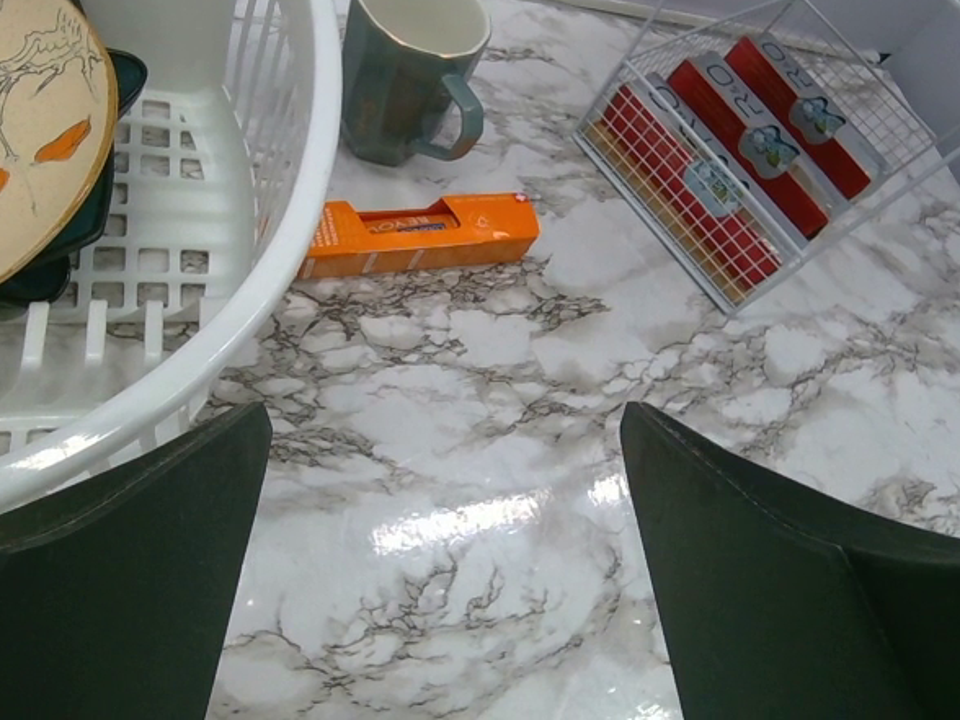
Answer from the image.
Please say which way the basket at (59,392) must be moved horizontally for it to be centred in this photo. Right.
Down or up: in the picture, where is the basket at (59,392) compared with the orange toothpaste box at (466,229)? Down.
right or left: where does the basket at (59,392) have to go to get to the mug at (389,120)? Right.
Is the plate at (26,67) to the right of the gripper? No.
